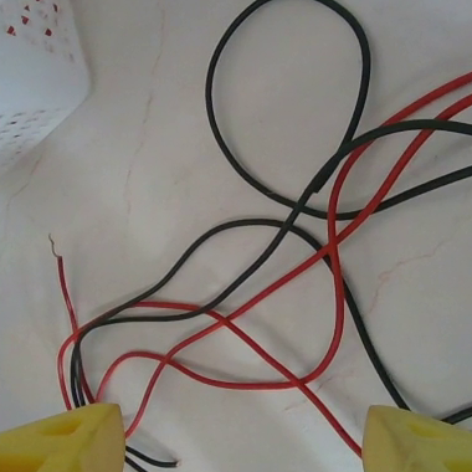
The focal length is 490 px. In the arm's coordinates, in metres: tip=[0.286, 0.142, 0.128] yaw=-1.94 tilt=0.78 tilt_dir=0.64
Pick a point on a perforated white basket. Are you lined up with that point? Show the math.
Perforated white basket: pixel (6, 75)
Going straight down, the gripper lands at: (441, 325)
Offset right in the picture ≈ -0.188 m
Offset up in the picture ≈ 0.109 m
Picture right, in the arm's axes = (cos(yaw), sin(yaw)) = (cos(-1.94), sin(-1.94)) = (-0.361, -0.933)
Picture up, in the arm's axes = (-sin(yaw), cos(yaw)) = (0.933, -0.361)
Move = offset right * picture right + offset up * picture up = -0.188 * (-0.361, -0.933) + 0.109 * (0.933, -0.361) = (0.170, 0.136) m
Goal = tip + move = (0.286, 0.142) + (0.170, 0.136) = (0.456, 0.278) m
Distance to move = sqrt(0.170^2 + 0.136^2) = 0.218 m
Lined up (within 0.02 m)? 0.218 >= 0.02, so no
